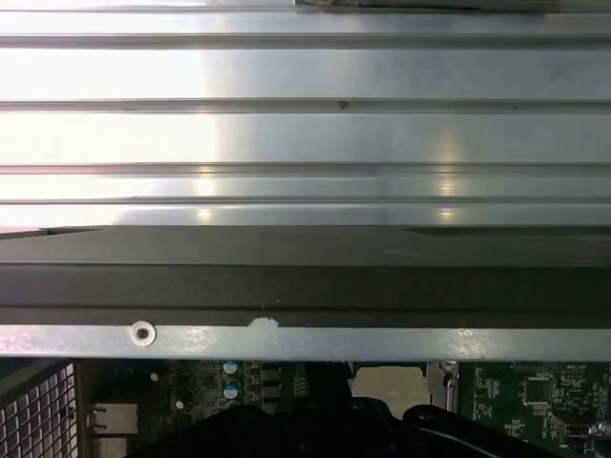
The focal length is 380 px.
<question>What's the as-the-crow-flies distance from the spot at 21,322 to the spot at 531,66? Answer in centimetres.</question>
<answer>It comes to 29.2 cm.</answer>
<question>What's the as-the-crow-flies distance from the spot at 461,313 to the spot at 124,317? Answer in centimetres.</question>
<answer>It comes to 6.6 cm.</answer>
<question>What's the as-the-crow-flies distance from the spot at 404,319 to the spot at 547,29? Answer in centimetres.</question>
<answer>It comes to 26.1 cm.</answer>
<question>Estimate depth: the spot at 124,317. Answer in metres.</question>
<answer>Somewhere near 0.072 m.</answer>
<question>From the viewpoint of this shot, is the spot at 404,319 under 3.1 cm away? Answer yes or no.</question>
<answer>No.</answer>
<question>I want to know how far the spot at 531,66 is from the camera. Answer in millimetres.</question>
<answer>242 mm.</answer>
